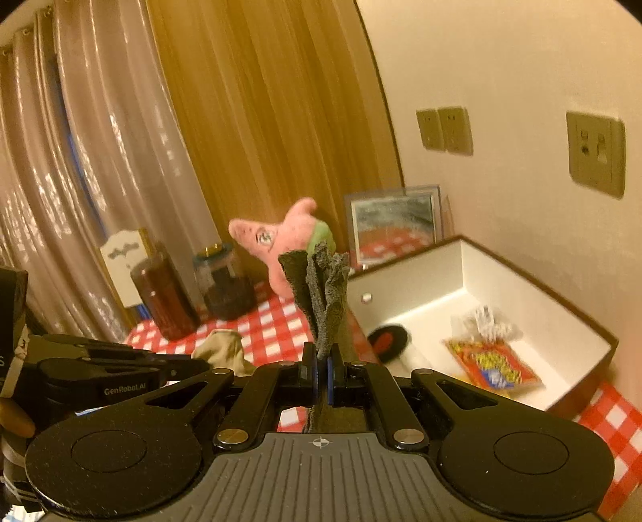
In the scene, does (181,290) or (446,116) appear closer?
(446,116)

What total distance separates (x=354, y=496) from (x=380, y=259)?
25.44 inches

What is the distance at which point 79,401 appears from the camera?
107mm

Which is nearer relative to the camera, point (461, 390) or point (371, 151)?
point (461, 390)

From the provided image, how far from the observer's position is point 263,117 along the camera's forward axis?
616mm

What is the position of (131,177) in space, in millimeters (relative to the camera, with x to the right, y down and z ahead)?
(-986, -525, 1274)

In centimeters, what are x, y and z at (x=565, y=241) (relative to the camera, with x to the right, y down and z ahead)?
(34.0, -5.0, 30.9)

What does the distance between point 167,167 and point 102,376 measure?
5.010 feet

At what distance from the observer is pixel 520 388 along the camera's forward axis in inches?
11.74

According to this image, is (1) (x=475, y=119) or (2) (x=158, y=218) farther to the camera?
(2) (x=158, y=218)

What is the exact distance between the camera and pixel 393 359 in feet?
1.446

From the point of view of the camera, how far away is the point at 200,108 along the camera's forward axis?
570 mm

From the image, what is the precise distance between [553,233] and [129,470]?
0.481 meters

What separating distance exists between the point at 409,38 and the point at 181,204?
136.3 cm

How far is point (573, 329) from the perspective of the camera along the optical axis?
0.262 m

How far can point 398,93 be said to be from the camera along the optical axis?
59.1 cm

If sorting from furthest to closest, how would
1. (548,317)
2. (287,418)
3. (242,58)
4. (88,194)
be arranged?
(88,194) → (242,58) → (287,418) → (548,317)

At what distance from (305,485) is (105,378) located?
131mm

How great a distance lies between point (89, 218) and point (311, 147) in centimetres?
137.7

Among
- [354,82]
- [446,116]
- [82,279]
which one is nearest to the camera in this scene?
[446,116]

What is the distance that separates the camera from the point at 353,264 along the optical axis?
0.699m

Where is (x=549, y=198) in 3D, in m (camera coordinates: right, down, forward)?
(0.319, -0.110, 0.314)

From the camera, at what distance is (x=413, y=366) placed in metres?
0.417
